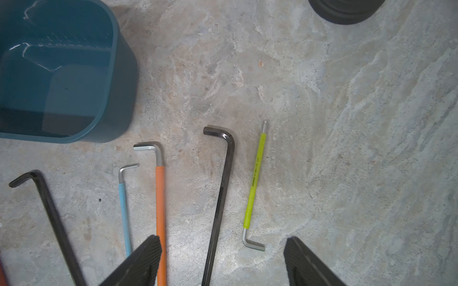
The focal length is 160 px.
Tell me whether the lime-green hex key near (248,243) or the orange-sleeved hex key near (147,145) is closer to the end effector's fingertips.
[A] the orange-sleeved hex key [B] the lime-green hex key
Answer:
[B]
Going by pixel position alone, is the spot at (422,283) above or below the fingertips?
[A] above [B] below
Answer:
[B]
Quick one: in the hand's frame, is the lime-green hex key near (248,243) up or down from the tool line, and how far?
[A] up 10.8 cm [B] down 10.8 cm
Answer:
[B]
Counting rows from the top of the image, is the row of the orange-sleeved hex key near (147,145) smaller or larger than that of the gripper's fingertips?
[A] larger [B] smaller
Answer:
[B]
